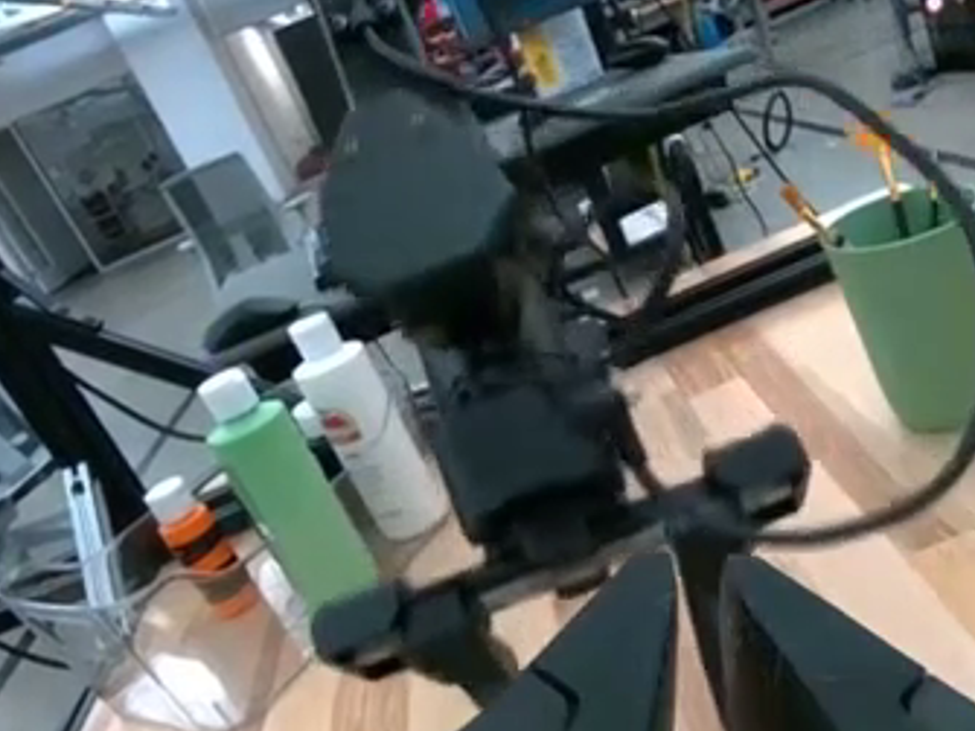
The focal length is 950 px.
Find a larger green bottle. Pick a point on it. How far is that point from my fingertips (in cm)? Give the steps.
Where the fingertips would meet: at (709, 595), depth ≈ 10.9 cm
Larger green bottle: at (257, 444), depth ≈ 56.3 cm
Forward = object depth - fingertip depth = 56.3 - 10.9 = 45.4 cm
Right of the fingertips ≈ -22.4 cm
Down from the fingertips ≈ -1.2 cm
Straight-line distance = √(forward² + right² + down²) = √(45.4² + (-22.4)² + (-1.2)²) = 50.6 cm
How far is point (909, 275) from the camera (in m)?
0.492
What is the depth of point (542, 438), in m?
0.299
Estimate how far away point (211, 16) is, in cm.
461.0
